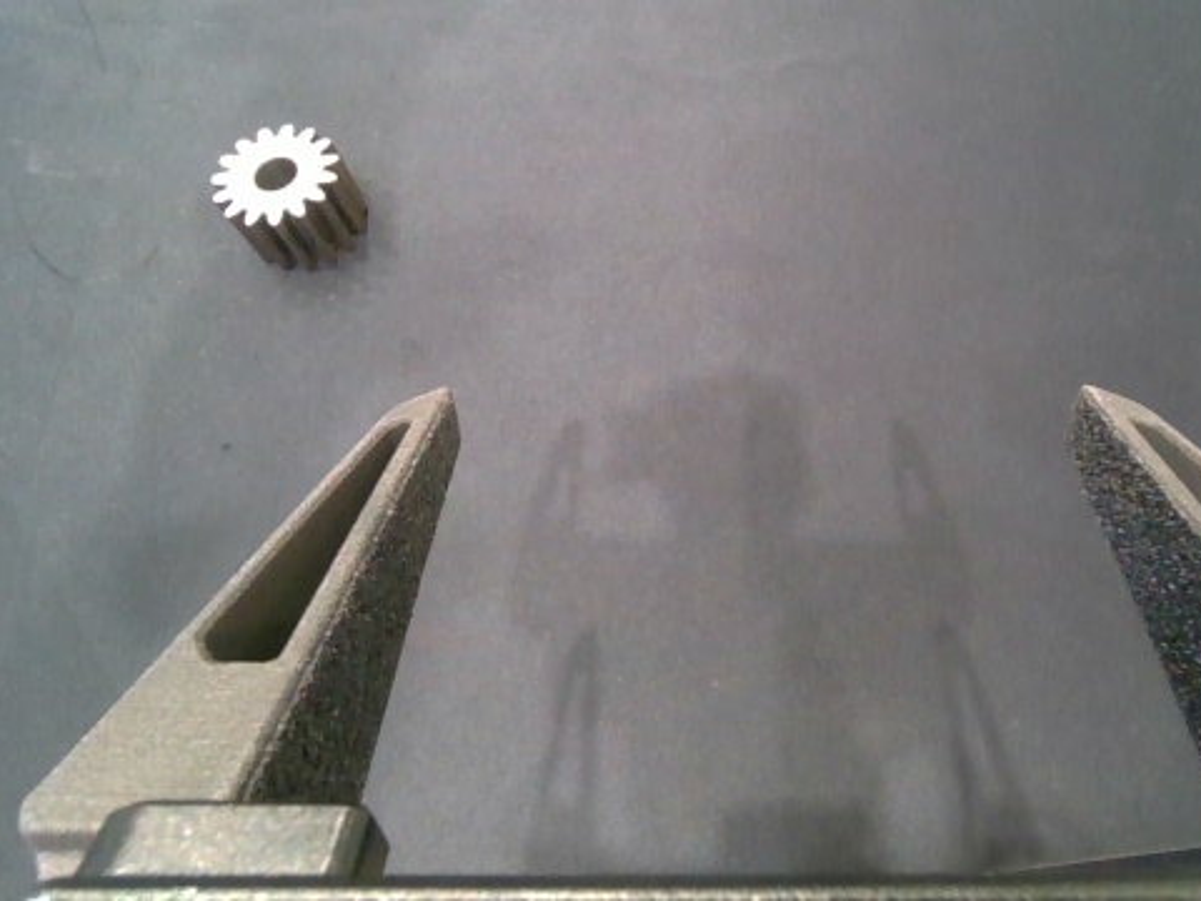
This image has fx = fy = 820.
Prompt: What gripper opening do I need for the gear @ (291, 201)?
Response: 1.6 inches

